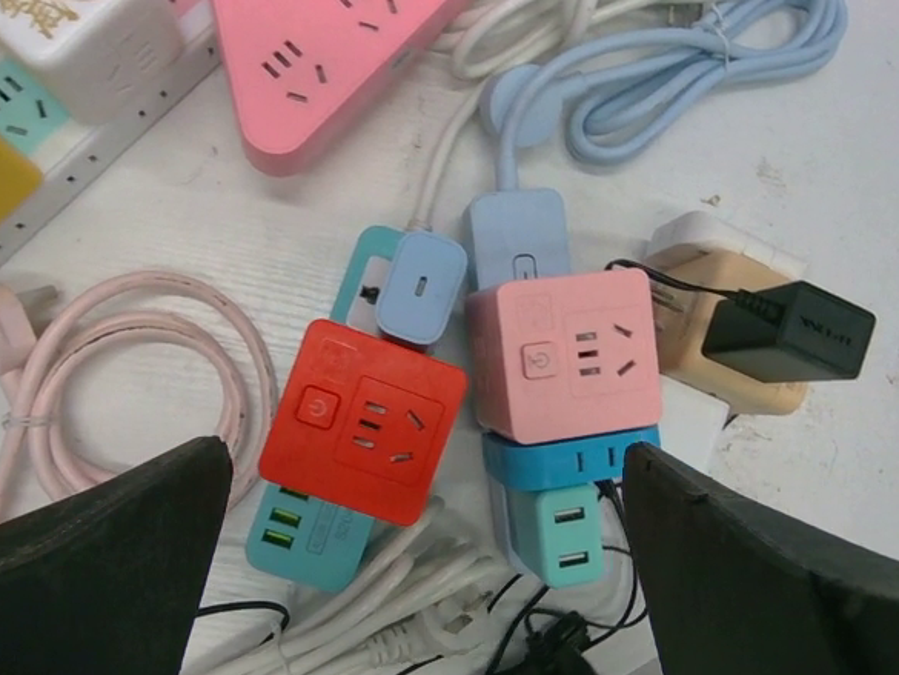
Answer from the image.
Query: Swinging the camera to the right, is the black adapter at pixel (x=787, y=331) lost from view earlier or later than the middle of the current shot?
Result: later
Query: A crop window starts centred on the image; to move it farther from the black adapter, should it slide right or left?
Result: left
